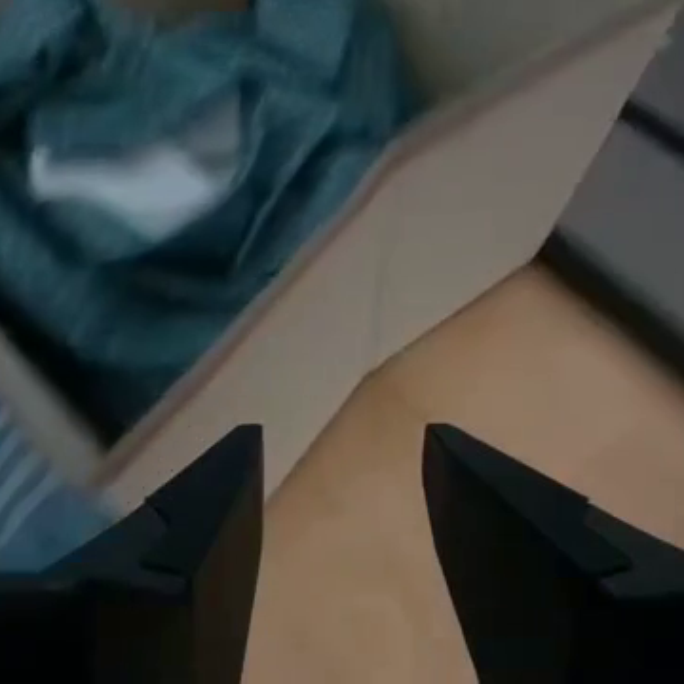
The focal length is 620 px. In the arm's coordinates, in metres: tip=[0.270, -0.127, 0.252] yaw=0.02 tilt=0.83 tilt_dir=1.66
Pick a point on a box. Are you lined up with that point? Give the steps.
Box: pixel (531, 65)
Where the gripper would land, going straight down: (343, 587)
Offset right in the picture ≈ 0.070 m
Offset up in the picture ≈ 0.149 m
Picture right, in the arm's axes = (cos(yaw), sin(yaw)) = (cos(0.02), sin(0.02)) = (1.000, 0.020)
Picture up, in the arm's axes = (-sin(yaw), cos(yaw)) = (-0.020, 1.000)
Move = offset right · picture right + offset up · picture up = 0.070 · (1.000, 0.020) + 0.149 · (-0.020, 1.000) = (0.067, 0.150) m
Goal = tip + move = (0.270, -0.127) + (0.067, 0.150) = (0.337, 0.023) m
Distance to move = √(0.067² + 0.150²) = 0.164 m
Lined up (within 0.02 m)? 0.164 ≥ 0.02, so no
